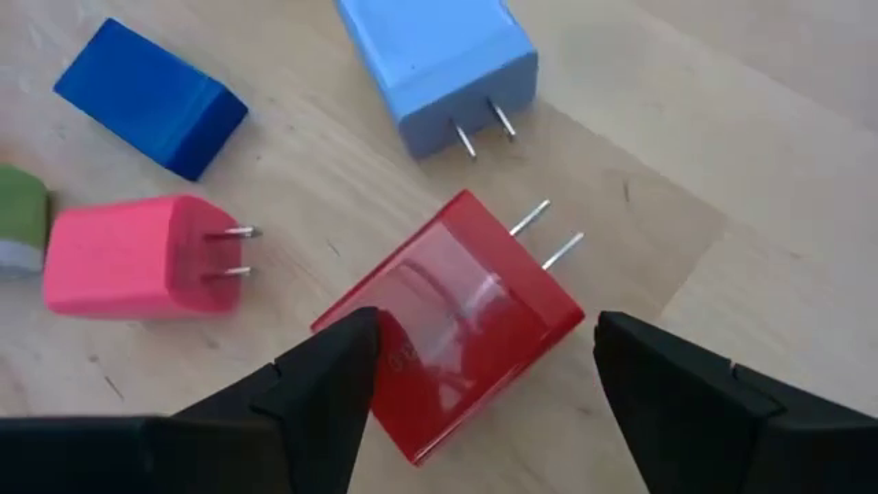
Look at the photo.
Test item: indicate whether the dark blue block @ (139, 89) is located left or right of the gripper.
left
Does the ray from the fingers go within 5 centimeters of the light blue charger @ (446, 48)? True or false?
false
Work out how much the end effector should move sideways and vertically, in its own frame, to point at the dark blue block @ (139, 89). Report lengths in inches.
left 4.2, up 2.1
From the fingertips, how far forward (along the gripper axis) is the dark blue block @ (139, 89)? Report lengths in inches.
2.1
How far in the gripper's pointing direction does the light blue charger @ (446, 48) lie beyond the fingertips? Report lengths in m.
0.033
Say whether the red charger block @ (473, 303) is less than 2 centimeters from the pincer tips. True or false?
true
